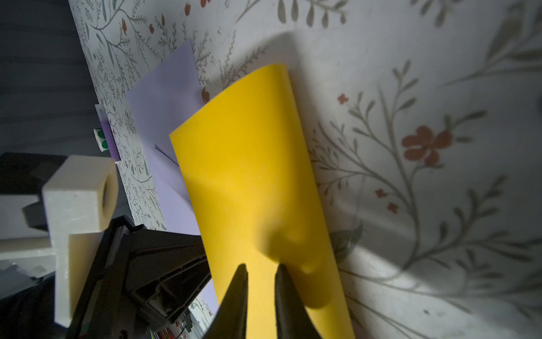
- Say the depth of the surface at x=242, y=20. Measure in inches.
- about 4.1in
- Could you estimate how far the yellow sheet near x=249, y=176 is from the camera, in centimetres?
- about 9.2cm
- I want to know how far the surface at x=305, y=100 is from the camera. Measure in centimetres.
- about 9.2cm
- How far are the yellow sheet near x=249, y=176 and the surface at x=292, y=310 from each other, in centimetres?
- about 5.3cm
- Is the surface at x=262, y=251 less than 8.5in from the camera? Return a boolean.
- true
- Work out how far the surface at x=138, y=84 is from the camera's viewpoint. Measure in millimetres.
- about 243mm
